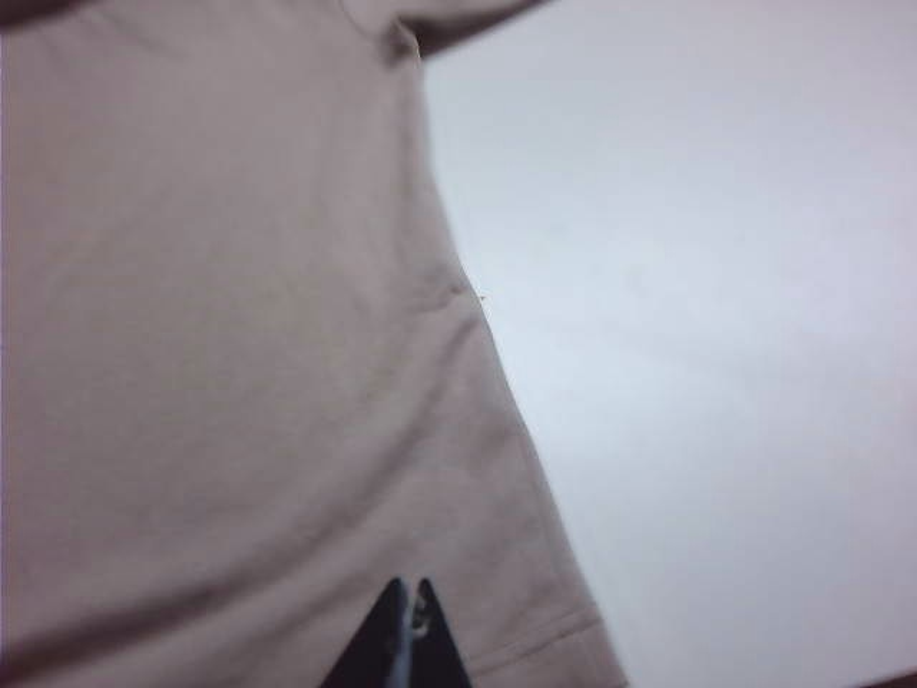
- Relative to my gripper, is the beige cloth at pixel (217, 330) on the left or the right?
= left
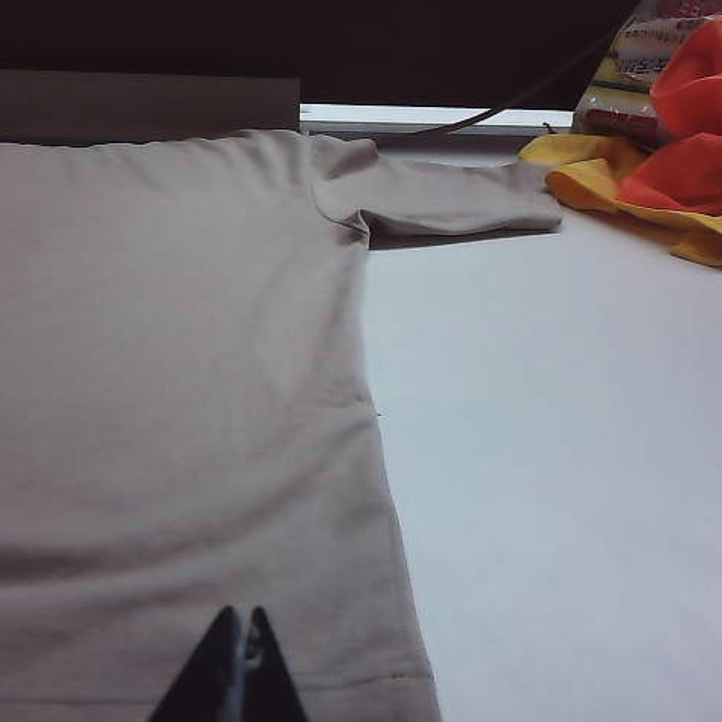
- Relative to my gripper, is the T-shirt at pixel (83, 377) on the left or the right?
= left
